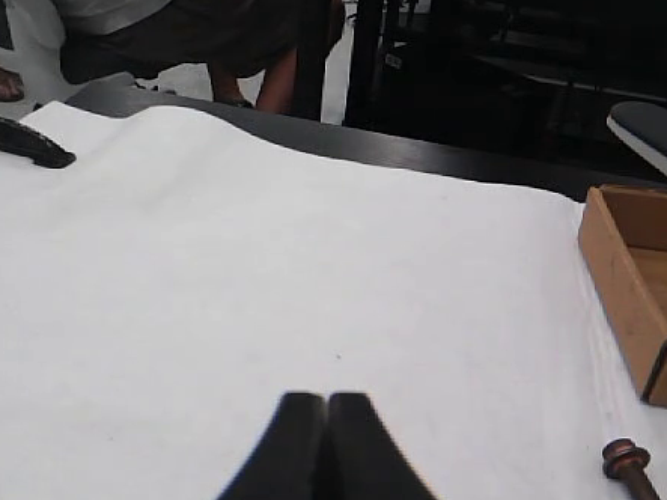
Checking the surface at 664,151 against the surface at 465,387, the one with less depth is the surface at 465,387.
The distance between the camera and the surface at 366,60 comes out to 207.5 centimetres.
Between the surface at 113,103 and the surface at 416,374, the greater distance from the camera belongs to the surface at 113,103.
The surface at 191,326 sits 37.1 centimetres from the camera.
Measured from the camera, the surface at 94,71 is 135.5 centimetres away.
